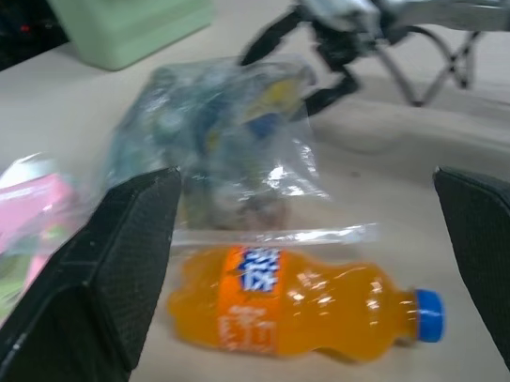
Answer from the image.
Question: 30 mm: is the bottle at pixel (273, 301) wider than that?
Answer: yep

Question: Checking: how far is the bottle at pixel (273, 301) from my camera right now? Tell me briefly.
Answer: The bottle at pixel (273, 301) sits about 195 mm away.

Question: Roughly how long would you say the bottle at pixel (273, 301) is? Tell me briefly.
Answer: 146 mm end to end.

